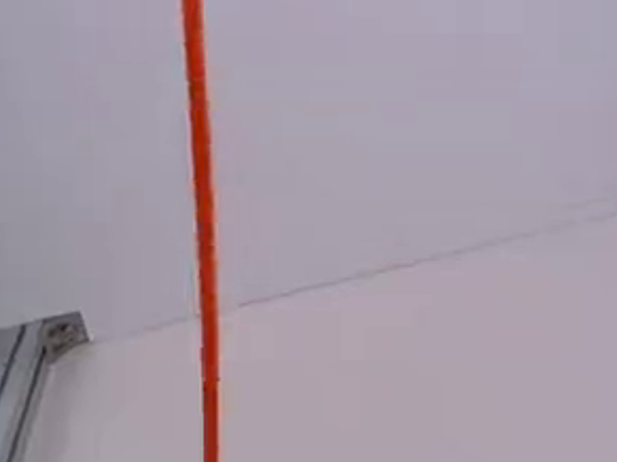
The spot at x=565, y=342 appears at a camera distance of 70 cm.
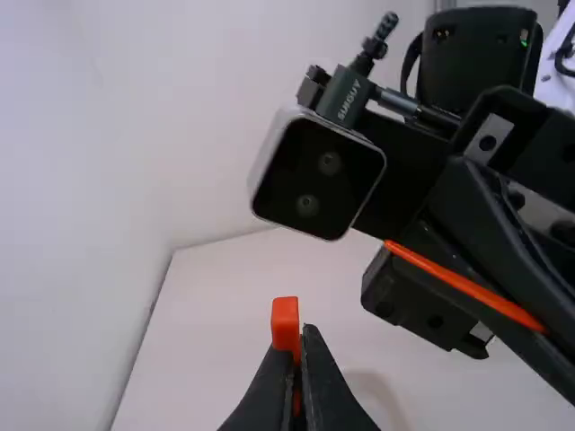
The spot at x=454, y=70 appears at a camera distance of 19 cm.
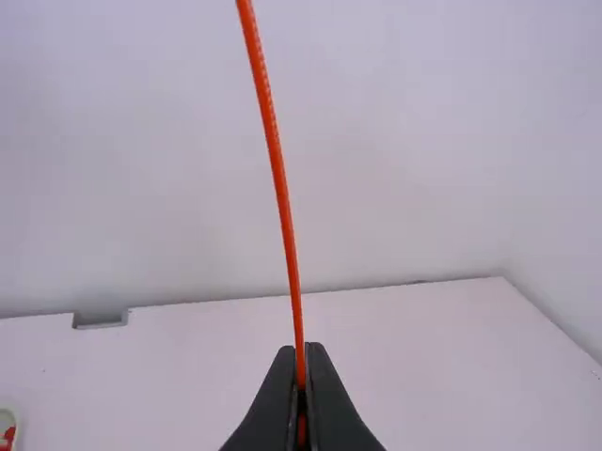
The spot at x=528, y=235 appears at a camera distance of 78 cm.
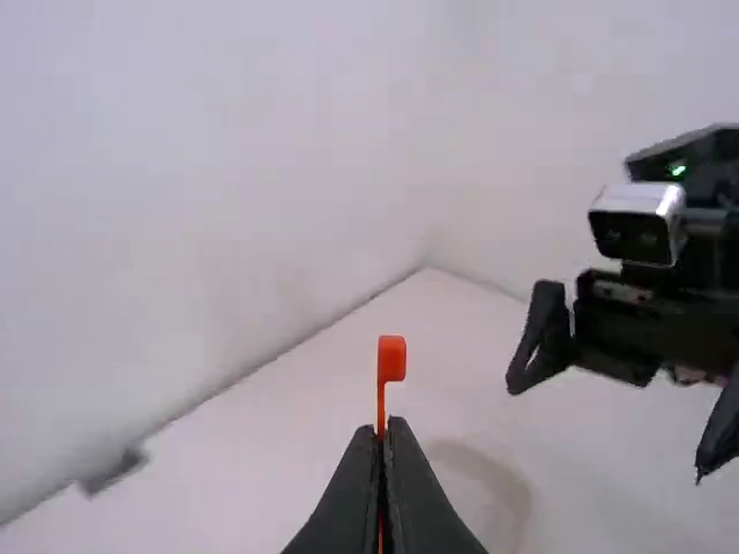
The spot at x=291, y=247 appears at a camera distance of 65 cm.
